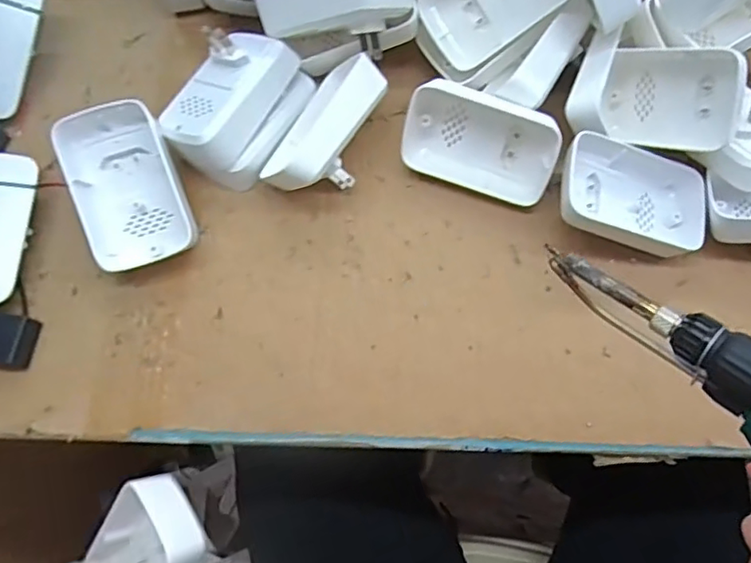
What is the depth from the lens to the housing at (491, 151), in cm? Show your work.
Edges: (405, 116), (554, 167)
Actual size parallel to the image plane ≈ 10.1 cm
Apparent size = √((554 - 405)² + (167 - 116)²) = 157 px
Focal length ≈ 610 px
Depth = focal length × actual size / apparent size = 610 × 10.1 / 157 = 39.2 cm
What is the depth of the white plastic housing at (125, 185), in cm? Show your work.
Edges: (94, 105), (152, 263)
Actual size parallel to the image plane ≈ 10.3 cm
Apparent size = √((152 - 94)² + (263 - 105)²) = 168 px
Depth = focal length × actual size / apparent size = 610 × 10.3 / 168 = 37.4 cm
